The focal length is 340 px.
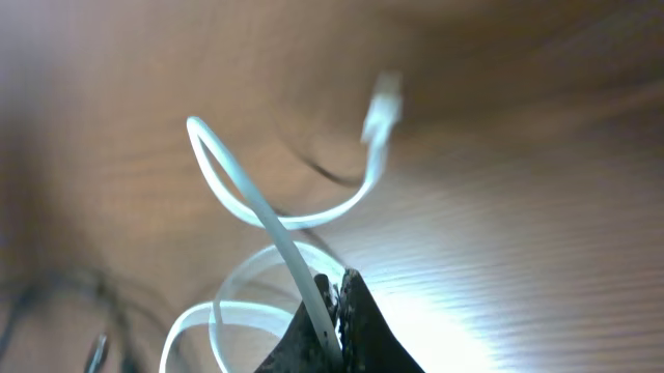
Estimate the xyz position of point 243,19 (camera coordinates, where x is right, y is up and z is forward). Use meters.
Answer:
(-0.051, 0.100, 0.201)

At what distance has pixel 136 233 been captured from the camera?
22.8 cm

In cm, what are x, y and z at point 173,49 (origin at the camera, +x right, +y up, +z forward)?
(-10.0, 8.8, 21.5)

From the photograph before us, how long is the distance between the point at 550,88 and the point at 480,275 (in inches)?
3.81

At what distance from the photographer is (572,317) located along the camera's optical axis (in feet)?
0.523

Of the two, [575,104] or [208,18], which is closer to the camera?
[575,104]

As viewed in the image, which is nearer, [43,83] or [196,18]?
[196,18]

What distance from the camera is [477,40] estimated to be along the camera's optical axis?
0.167 m

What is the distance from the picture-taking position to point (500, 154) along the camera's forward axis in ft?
0.544

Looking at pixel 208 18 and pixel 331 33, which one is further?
pixel 208 18

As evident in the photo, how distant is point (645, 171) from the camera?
15.0 cm

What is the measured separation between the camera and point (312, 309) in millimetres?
77

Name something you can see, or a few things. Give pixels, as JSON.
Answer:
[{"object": "white cable", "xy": [244, 197]}]

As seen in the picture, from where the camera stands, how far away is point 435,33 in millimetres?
172

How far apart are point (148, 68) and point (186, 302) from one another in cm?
15.6

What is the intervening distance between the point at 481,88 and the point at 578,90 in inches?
1.66

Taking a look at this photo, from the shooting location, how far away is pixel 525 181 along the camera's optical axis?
0.163 m

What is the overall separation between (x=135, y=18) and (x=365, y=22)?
15.7 centimetres
